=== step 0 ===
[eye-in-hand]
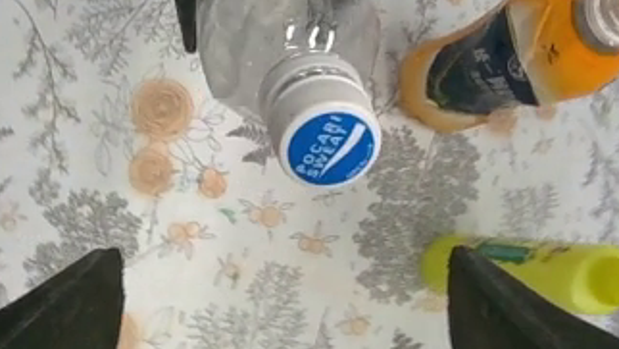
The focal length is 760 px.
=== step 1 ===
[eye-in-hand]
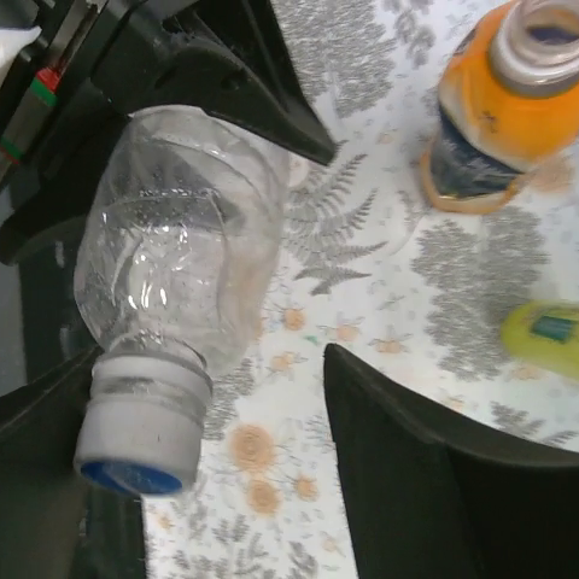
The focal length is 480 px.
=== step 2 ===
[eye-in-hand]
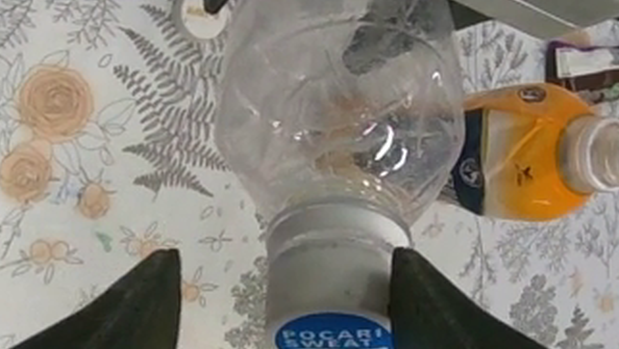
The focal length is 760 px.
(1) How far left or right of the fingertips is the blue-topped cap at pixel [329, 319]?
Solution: 9 millimeters right.
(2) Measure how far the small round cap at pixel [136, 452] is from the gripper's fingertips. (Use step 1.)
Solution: 51 millimeters.
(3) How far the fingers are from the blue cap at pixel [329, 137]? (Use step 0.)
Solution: 65 millimeters.
